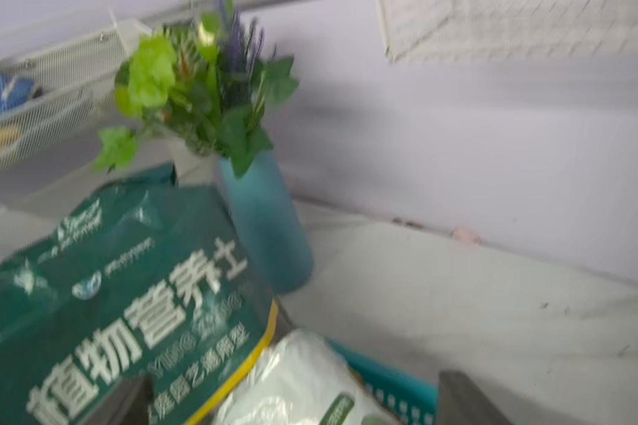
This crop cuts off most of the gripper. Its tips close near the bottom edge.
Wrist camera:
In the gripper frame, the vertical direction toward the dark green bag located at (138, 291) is down.
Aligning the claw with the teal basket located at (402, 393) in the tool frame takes 92 millimetres right and 221 millimetres down.
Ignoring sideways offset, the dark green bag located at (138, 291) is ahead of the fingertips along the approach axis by 161 millimetres.
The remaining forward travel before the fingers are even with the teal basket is 160 millimetres.
